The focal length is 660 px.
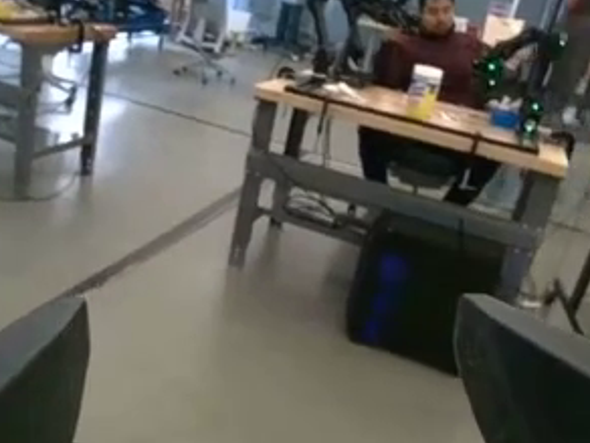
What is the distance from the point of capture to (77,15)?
11.244 feet

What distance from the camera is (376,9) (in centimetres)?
318.0

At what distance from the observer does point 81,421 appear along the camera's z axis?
1.960 metres

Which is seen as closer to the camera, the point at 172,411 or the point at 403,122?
the point at 172,411

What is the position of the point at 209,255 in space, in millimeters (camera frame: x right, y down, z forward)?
(-424, 166, 3185)

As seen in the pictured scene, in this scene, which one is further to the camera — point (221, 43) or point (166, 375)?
point (221, 43)

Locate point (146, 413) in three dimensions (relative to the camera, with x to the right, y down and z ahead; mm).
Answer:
(-477, 613, 2068)

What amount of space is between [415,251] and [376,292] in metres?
0.232

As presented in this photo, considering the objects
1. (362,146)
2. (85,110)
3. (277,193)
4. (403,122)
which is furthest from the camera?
(85,110)

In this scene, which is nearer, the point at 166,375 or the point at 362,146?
the point at 166,375

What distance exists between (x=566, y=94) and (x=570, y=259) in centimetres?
105.3

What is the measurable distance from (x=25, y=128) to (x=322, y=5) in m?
1.628

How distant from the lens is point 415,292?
2649 mm

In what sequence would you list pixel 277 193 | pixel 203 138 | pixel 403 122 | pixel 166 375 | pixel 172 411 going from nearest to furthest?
pixel 172 411 < pixel 166 375 < pixel 403 122 < pixel 277 193 < pixel 203 138

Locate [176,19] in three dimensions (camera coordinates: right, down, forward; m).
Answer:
(-0.923, -1.566, 5.037)

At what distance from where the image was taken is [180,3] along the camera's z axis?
5.000 metres

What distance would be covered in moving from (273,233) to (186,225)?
1.543 feet

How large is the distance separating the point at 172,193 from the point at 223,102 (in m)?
1.741

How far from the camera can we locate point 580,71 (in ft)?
10.366

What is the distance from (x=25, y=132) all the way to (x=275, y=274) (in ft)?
4.939

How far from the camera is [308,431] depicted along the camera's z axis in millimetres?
2173

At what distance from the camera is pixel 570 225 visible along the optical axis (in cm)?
423.6

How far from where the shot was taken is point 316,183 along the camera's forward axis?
9.626ft
